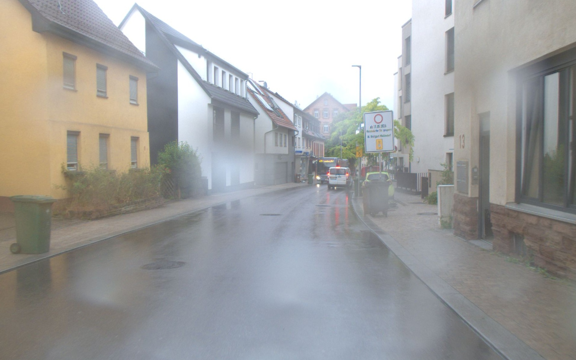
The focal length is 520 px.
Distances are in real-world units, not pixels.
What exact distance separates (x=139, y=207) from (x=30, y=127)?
17.2 ft

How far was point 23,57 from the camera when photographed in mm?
15958

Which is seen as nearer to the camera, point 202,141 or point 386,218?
point 386,218

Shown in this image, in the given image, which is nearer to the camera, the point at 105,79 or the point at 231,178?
the point at 105,79

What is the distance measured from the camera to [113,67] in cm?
1996

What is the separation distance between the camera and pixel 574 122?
24.3 feet

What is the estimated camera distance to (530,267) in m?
7.94

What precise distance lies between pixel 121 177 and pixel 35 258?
9576 millimetres

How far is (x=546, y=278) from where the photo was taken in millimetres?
7215

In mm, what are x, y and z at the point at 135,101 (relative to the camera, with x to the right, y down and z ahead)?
(-6514, -3194, 22045)

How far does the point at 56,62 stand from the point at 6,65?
4.82ft

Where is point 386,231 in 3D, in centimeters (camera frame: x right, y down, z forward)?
(262, 129, 1368)

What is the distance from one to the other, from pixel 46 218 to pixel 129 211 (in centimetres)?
915

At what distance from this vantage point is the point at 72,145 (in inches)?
682

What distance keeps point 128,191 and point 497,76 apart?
1404 cm

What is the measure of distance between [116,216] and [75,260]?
6.17 ft

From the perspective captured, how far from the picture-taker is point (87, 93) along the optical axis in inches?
716

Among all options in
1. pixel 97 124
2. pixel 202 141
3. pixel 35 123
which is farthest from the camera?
pixel 202 141

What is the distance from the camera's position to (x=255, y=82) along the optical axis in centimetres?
6200

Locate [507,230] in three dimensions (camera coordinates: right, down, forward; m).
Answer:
(3.98, 0.87, 9.32)

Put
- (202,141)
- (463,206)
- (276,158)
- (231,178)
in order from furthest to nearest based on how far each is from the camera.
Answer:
(276,158)
(231,178)
(202,141)
(463,206)

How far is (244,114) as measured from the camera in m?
39.5

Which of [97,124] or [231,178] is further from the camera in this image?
[231,178]
